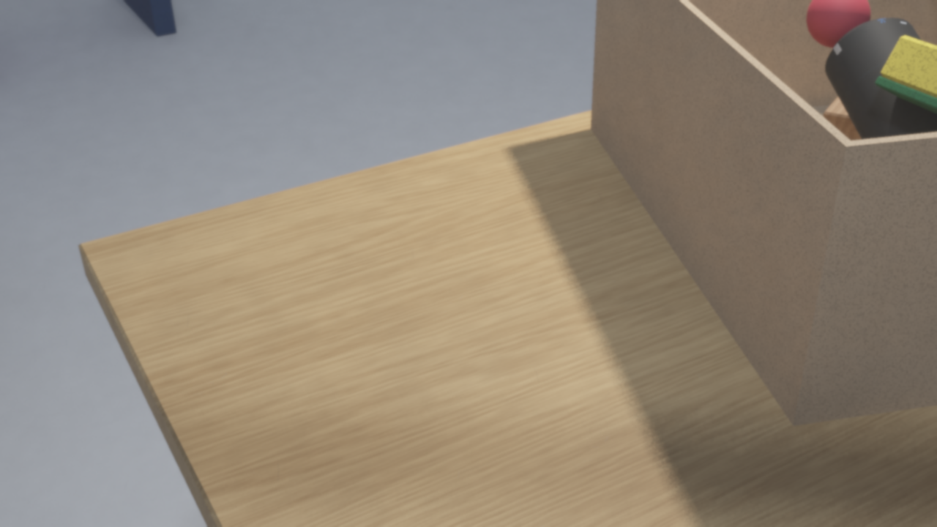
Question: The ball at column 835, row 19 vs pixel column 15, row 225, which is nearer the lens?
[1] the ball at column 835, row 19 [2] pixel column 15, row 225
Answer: [1] the ball at column 835, row 19

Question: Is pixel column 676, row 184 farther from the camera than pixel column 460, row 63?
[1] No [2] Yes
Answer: [1] No

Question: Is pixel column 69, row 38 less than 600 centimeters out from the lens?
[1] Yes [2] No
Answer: [1] Yes

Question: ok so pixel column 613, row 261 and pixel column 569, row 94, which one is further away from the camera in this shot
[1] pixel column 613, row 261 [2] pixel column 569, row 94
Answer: [2] pixel column 569, row 94

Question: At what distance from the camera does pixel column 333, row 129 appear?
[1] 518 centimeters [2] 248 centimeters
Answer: [2] 248 centimeters

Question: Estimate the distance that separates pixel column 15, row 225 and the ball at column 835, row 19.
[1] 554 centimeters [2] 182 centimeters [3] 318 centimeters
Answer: [2] 182 centimeters

